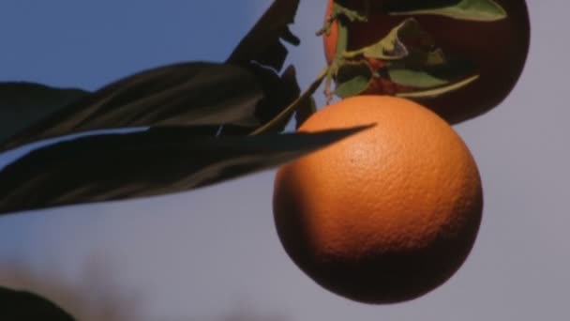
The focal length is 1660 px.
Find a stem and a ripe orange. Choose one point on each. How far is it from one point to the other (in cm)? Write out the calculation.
Stem: at (292, 106), depth ~ 60.1 cm
Ripe orange: at (380, 201), depth ~ 58.3 cm
Offset across the image ~ 4.6 cm
Depth offset = 60.1 - 58.3 = 1.8 cm
Total distance = sqrt(offset across the image**2 + depth offset**2) = sqrt(4.6**2 + 1.8**2) = 4.9 cm
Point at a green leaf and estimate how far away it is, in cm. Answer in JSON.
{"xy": [415, 78], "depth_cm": 60.2}
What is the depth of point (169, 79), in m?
0.54
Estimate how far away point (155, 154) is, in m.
0.49
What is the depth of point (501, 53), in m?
0.63
